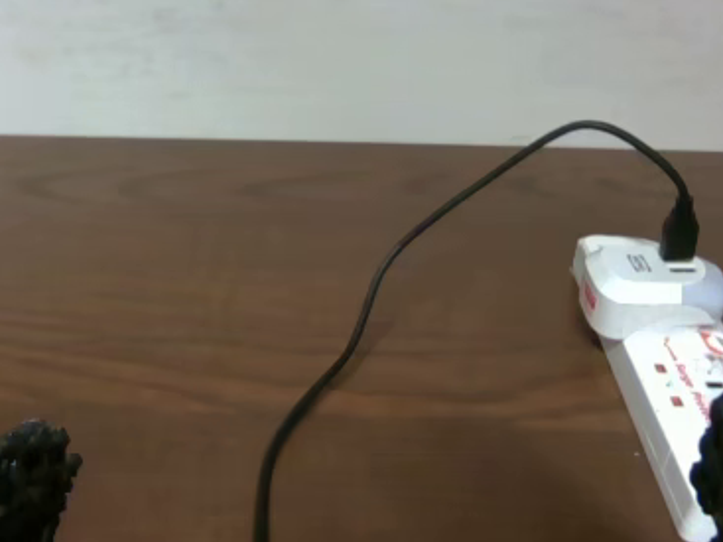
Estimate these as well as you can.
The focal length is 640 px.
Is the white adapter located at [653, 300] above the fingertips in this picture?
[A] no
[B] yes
B
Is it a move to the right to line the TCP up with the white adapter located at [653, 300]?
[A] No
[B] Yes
B
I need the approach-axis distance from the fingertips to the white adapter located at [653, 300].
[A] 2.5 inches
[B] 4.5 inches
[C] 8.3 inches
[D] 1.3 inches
C
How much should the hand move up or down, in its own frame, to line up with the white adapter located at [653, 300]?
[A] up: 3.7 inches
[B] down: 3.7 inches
B
